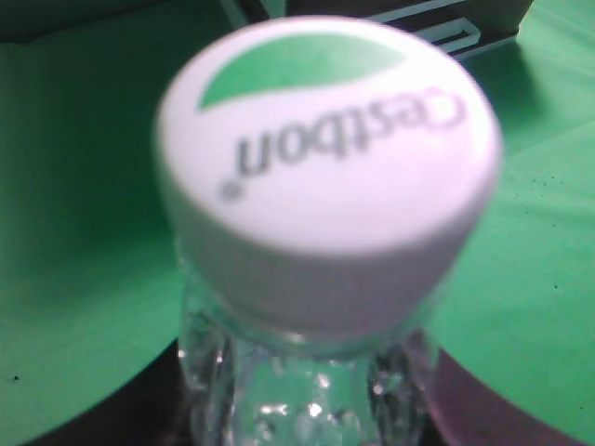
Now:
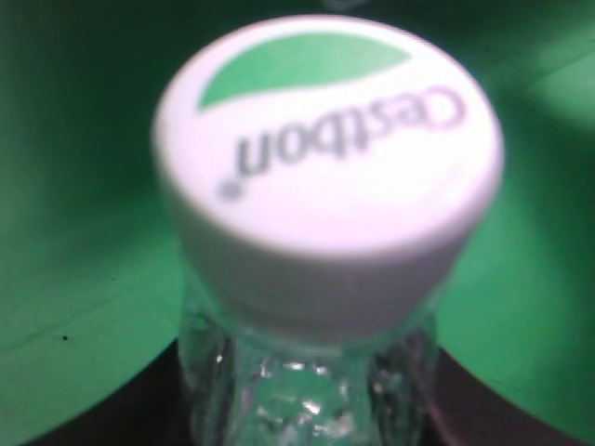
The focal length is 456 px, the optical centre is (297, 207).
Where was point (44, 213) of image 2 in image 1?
[10, 261]
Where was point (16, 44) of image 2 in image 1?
[5, 109]
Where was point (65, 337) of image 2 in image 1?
[15, 378]
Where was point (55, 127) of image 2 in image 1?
[31, 185]
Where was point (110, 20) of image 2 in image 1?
[95, 98]
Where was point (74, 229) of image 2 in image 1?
[37, 278]
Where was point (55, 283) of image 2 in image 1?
[11, 327]
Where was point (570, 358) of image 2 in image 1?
hidden
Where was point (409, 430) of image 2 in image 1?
on the gripper
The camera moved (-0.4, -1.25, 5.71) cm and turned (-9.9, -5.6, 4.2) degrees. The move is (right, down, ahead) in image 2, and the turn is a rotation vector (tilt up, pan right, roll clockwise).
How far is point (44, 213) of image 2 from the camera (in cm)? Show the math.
Match in image 1: (10, 261)
Lens distortion: small
Corrected for the turn = (10, 261) rotated by (9.9, 5.6, -4.2) degrees = (73, 199)
Disparity in x = 73 − 44 = 29 px
Pixels from centre = 73 − 297 = -224 px
Depth = (focal length × move right − pixels from centre × move ahead) / disparity = (456 × (-0.4) − (-224) × 5.71) / 29 = (-182.4 − (-1279.04)) / 29 = 1096.64 / 29 = 37.8 cm
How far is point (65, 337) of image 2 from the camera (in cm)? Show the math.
Match in image 1: (15, 378)
Lens distortion: small
Corrected for the turn = (15, 378) rotated by (9.9, 5.6, -4.2) degrees = (94, 303)
Disparity in y = 303 − 337 = -34 px
Pixels from centre = 303 − 207 = 96 px
Depth = (focal length × move down − pixels from centre × move ahead) / disparity = (456 × (-1.25) − 96 × 5.71) / (-34) = (-570 − 548.16) / (-34) = -1118.16 / (-34) = 32.9 cm
